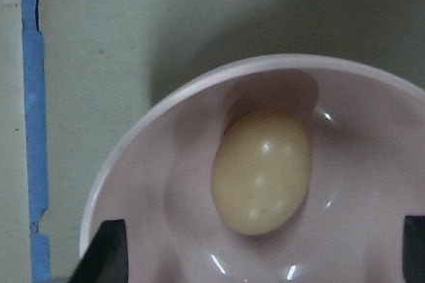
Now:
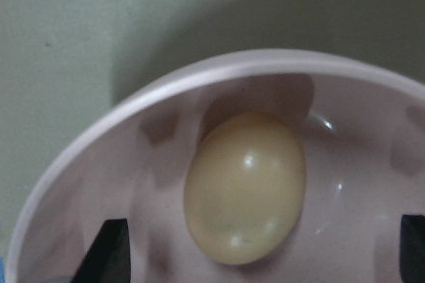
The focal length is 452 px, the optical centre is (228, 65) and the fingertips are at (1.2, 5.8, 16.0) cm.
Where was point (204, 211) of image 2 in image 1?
[228, 189]
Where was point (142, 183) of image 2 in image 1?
[176, 168]
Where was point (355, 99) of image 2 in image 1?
[353, 96]
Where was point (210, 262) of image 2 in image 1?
[232, 233]
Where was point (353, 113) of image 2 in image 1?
[351, 110]
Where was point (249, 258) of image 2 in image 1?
[264, 229]
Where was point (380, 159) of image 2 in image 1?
[375, 149]
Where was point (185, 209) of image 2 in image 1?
[211, 189]
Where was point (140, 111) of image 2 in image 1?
[178, 106]
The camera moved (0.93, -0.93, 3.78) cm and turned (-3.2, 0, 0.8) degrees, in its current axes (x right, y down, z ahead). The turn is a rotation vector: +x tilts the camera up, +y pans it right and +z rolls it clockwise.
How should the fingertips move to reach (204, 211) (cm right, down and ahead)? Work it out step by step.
Match in image 1: (228, 189)
Lens distortion: small
Without the rotation = (228, 189) rotated by (3.2, 0, -0.8) degrees = (230, 162)
Shift in y = 162 - 211 = -49 px
Pixels from centre = 162 - 65 = 97 px
Depth = (focal length * move down - pixels from centre * move ahead) / shift = (452 * (-0.93) - 97 * 3.78) / (-49) = (-420.36 - 366.66) / (-49) = -787.02 / (-49) = 16.1 cm
Right of the camera = (x - centre x) * depth / focal length = (204 - 228) * 16.1 / 452 = -0.9 cm
Down from the camera = (y - centre y) * depth / focal length = (211 - 65) * 16.1 / 452 = 5.2 cm
From the fingertips = (right, down, depth) - fingertips = (-0.9, 5.2, 16.1) - (1.2, 5.8, 16.0) = (-2.1, -0.6, 0.1) cm
Would closing now pinch that exact spot? maybe
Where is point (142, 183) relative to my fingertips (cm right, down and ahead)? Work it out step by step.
Match in image 1: (176, 168)
Lens distortion: small
Without the rotation = (176, 168) rotated by (3.2, 0, -0.8) degrees = (178, 142)
Shift in y = 142 - 183 = -41 px
Pixels from centre = 142 - 65 = 77 px
Depth = (focal length * move down - pixels from centre * move ahead) / shift = (452 * (-0.93) - 77 * 3.78) / (-41) = (-420.36 - 291.06) / (-41) = -711.42 / (-41) = 17.4 cm
Right of the camera = (x - centre x) * depth / focal length = (142 - 228) * 17.4 / 452 = -3.3 cm
Down from the camera = (y - centre y) * depth / focal length = (183 - 65) * 17.4 / 452 = 4.5 cm
From the fingertips = (right, down, depth) - fingertips = (-3.3, 4.5, 17.4) - (1.2, 5.8, 16.0) = (-4.5, -1.3, 1.4) cm
Would closing now pinch that exact spot? maybe
